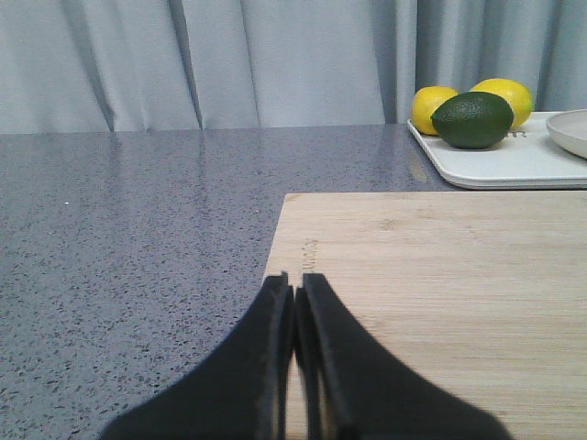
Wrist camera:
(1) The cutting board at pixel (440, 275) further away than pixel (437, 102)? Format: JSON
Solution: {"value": false}
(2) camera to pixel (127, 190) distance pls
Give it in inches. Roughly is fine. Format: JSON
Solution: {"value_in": 18}
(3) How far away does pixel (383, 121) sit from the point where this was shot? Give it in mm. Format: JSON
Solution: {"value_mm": 683}
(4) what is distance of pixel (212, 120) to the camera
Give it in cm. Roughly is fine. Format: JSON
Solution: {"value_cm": 68}
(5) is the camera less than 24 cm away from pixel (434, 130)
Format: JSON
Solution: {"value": false}
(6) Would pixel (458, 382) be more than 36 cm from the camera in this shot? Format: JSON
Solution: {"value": false}
